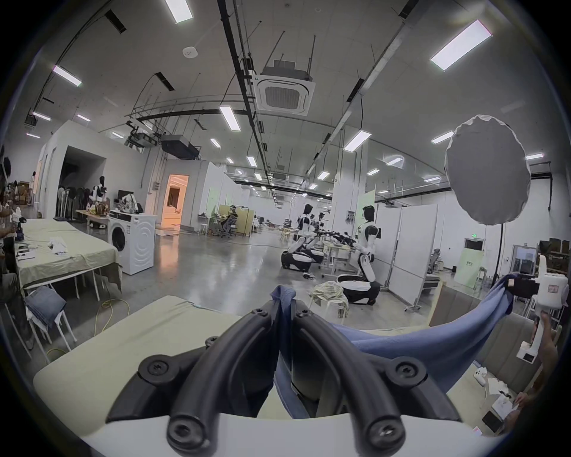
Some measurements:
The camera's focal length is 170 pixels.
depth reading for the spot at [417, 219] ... 2.5m
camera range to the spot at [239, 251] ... 5.0m
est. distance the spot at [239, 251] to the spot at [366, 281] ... 3.7m
